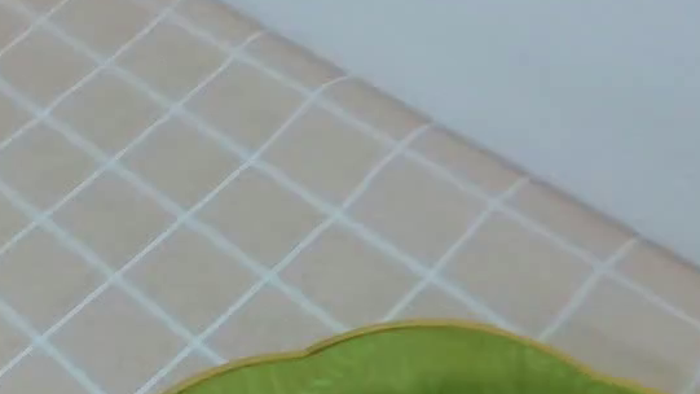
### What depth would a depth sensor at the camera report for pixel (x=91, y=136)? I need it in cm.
47 cm.

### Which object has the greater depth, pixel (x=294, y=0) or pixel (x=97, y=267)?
Pixel (x=294, y=0).

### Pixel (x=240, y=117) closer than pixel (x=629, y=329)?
No.

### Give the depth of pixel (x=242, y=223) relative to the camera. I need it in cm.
44 cm.

